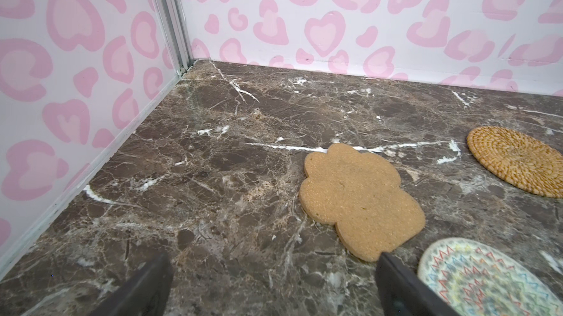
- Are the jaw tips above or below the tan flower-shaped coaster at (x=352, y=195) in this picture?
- below
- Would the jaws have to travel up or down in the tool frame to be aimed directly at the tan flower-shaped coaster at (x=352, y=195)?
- down
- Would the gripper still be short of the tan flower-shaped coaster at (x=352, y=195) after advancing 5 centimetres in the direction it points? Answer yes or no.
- yes
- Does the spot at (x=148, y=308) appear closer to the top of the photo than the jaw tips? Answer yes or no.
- no
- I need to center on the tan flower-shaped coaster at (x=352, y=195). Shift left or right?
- right
